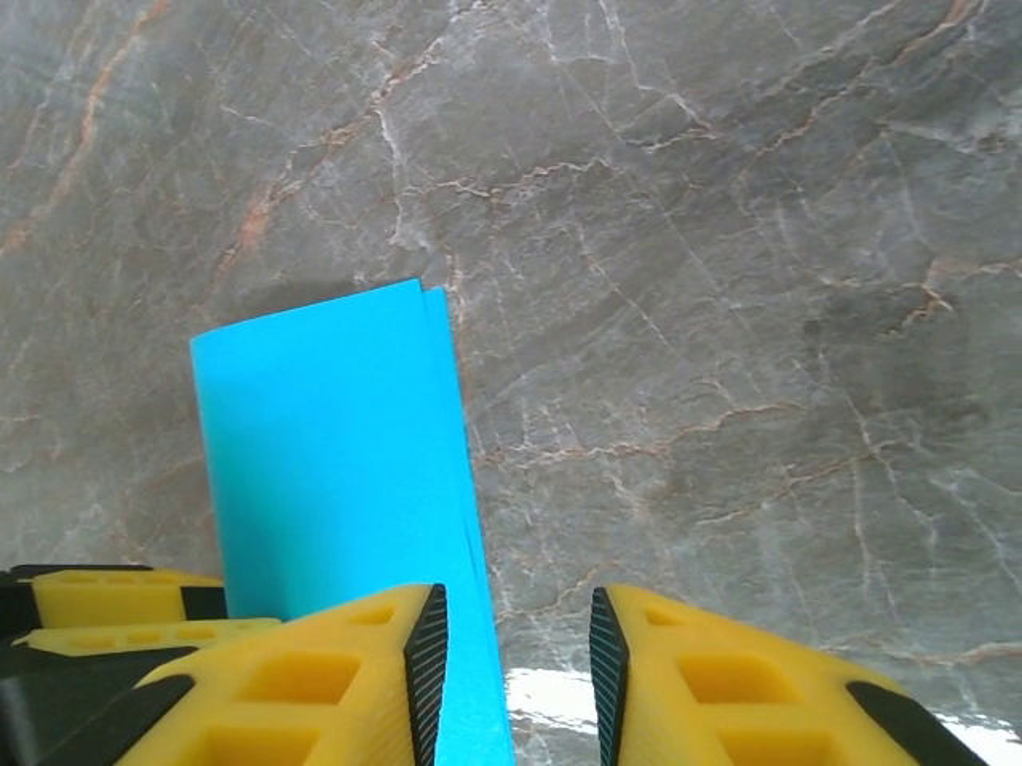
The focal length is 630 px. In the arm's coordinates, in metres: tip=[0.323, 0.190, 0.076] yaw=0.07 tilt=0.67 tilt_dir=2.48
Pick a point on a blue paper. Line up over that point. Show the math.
Blue paper: at (331, 399)
Where the gripper would land: (652, 522)
Offset right in the image ≈ -0.096 m
Offset up in the image ≈ 0.027 m
Image right, in the arm's axes = (cos(yaw), sin(yaw)) = (cos(0.07), sin(0.07)) = (0.998, 0.070)
Image up, in the arm's axes = (-sin(yaw), cos(yaw)) = (-0.070, 0.998)
Move = offset right × image right + offset up × image up = -0.096 × (0.998, 0.070) + 0.027 × (-0.070, 0.998) = (-0.098, 0.020) m
New position = tip + move = (0.323, 0.190) + (-0.098, 0.020) = (0.225, 0.210) m
Distance to move = √((-0.098)² + 0.020²) = 0.100 m
Lined up already (within 0.02 m)? 0.100 ≥ 0.02, so no
